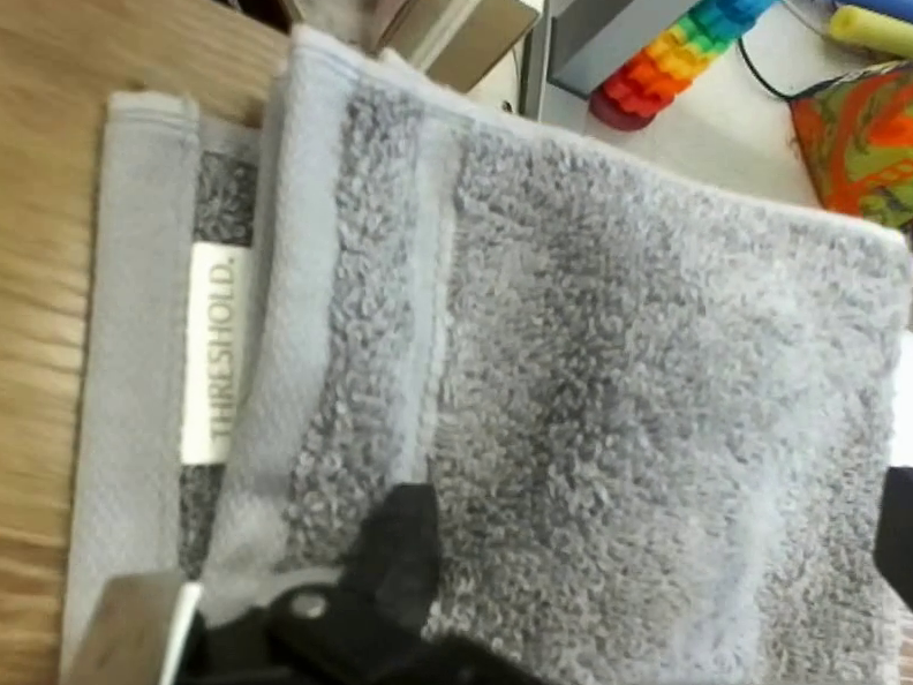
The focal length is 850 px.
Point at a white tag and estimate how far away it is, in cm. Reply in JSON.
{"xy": [223, 270], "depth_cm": 15.0}
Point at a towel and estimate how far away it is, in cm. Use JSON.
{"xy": [582, 339], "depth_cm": 16.2}
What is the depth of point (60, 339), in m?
0.136
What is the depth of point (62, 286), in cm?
13.8
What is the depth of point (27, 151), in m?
0.139
